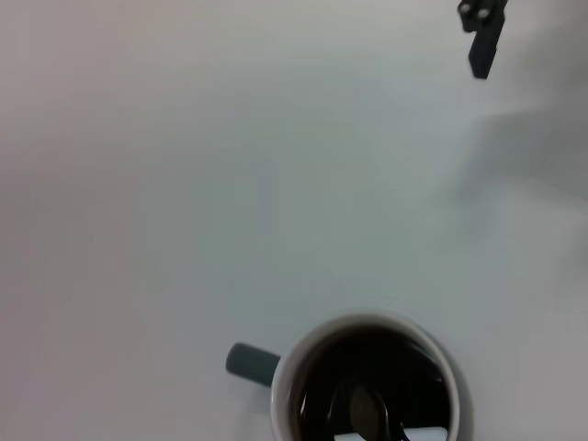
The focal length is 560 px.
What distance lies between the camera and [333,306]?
343 millimetres

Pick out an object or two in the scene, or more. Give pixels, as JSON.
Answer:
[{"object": "liquid", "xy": [367, 410]}]

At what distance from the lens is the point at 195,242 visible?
1.261 ft

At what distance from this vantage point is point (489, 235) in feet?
1.098

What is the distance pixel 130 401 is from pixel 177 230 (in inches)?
4.56

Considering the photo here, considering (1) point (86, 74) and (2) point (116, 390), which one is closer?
(2) point (116, 390)

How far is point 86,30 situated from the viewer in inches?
19.15

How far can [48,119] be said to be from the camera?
0.460 metres

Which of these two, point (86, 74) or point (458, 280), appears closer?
point (458, 280)

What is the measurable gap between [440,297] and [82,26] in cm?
37.9

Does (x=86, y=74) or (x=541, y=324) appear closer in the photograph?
(x=541, y=324)

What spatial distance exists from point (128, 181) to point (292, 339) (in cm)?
17.6

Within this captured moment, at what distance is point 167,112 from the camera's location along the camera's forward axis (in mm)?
432

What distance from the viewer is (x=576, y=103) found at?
1.149 feet

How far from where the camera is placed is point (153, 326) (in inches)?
14.56

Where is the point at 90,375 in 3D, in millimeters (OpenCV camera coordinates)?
(-129, 100, 369)

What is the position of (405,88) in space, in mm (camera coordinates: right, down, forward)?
(81, -92, 385)

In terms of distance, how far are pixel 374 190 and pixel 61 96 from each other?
0.277m
